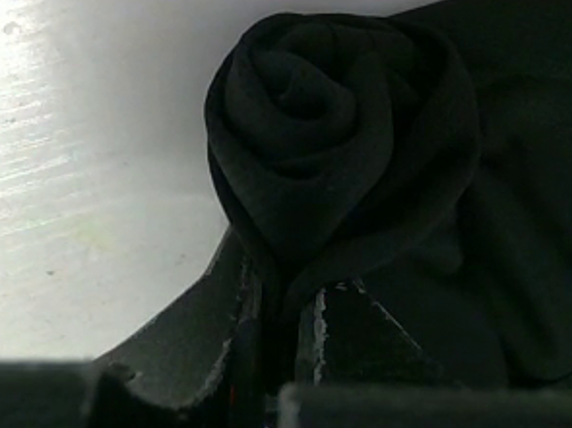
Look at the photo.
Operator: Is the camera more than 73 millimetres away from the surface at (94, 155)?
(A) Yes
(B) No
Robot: A
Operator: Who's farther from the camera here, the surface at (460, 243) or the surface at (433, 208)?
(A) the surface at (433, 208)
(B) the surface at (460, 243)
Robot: B
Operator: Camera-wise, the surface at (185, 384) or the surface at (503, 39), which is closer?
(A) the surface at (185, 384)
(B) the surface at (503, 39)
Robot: A
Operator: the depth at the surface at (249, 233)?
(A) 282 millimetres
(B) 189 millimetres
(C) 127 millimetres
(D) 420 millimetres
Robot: C
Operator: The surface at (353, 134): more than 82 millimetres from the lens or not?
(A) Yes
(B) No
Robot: A
